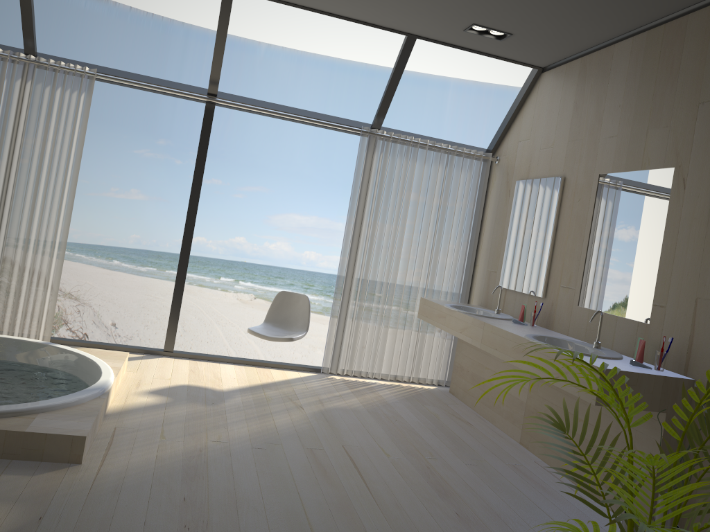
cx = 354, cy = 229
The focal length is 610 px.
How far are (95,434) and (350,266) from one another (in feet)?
8.31

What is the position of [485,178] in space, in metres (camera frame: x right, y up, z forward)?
(1.14, 0.45, 5.37)

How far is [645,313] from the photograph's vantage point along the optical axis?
3.37 m

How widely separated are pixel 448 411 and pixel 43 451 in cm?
287

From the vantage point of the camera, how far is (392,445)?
3.65 meters

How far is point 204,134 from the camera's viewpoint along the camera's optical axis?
4.90 m

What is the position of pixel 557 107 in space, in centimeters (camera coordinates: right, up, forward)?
(151, 91, 459)

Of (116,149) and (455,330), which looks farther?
(116,149)

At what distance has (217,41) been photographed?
457 cm

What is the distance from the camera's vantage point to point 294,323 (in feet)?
15.6

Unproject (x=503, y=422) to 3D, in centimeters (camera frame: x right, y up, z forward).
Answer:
(105, -137, 435)

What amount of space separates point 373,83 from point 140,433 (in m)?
13.2

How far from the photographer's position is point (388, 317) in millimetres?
5193

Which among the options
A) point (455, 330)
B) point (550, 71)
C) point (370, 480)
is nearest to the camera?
point (370, 480)

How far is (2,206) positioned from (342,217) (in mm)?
11158

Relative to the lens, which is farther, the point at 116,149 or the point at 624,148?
the point at 116,149

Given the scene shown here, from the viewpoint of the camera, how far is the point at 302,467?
10.1 ft

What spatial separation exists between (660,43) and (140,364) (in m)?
4.06

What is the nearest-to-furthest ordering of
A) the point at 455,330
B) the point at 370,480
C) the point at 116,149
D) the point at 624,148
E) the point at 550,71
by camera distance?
1. the point at 370,480
2. the point at 624,148
3. the point at 455,330
4. the point at 550,71
5. the point at 116,149

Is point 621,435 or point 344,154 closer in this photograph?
point 621,435

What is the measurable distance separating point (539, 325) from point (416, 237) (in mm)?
1339

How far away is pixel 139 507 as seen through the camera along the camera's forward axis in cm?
240

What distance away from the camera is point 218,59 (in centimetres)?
467
